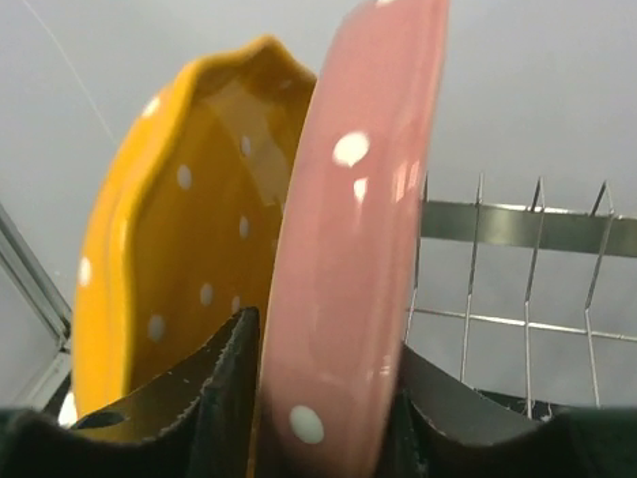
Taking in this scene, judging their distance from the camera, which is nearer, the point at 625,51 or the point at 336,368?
the point at 336,368

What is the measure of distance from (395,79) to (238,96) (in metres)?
0.09

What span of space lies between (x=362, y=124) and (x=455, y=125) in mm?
329

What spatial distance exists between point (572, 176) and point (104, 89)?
0.39 meters

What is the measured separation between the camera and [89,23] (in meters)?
0.43

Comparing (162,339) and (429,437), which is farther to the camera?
(162,339)

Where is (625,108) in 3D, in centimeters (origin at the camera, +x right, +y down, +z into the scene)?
(20.2, -8.6, 35.3)

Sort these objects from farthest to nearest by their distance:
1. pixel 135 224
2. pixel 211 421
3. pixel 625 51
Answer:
pixel 625 51
pixel 135 224
pixel 211 421

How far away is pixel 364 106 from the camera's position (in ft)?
0.29

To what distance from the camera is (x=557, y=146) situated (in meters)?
0.39

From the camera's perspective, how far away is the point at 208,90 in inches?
5.80

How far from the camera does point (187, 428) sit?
0.07 meters

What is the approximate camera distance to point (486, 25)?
0.34 metres

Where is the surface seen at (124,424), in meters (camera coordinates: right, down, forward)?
(-0.026, 0.025, 0.071)

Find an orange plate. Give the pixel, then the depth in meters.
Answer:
[189,219], 0.137 meters

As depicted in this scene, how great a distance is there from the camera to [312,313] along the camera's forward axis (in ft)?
0.29

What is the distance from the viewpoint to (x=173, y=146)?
12.9cm

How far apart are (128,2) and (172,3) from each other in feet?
0.12
